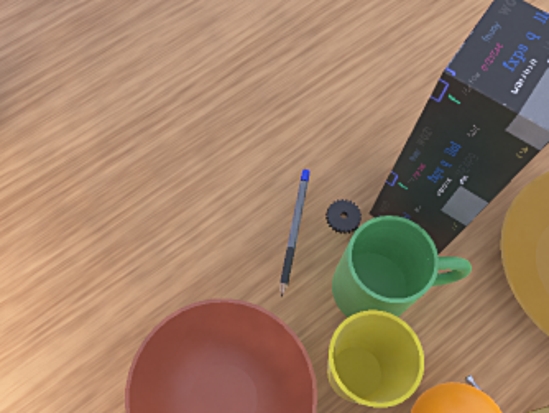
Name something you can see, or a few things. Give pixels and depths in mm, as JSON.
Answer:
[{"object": "cup", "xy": [375, 359], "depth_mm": 512}, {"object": "gear", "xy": [349, 214], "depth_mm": 557}]

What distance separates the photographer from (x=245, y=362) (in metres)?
0.504

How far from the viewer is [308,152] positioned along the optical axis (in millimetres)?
588

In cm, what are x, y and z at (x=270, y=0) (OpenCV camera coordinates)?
(-0.5, -21.9, 65.5)

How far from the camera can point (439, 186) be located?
0.458 meters

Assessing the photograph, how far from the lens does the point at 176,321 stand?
0.473 meters

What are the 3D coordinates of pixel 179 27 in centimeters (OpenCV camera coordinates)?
(-9.9, -18.7, 63.7)

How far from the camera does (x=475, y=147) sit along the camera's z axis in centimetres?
39.6

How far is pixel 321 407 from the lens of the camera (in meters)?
0.499

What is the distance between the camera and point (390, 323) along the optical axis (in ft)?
1.477

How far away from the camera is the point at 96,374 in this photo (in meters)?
0.499
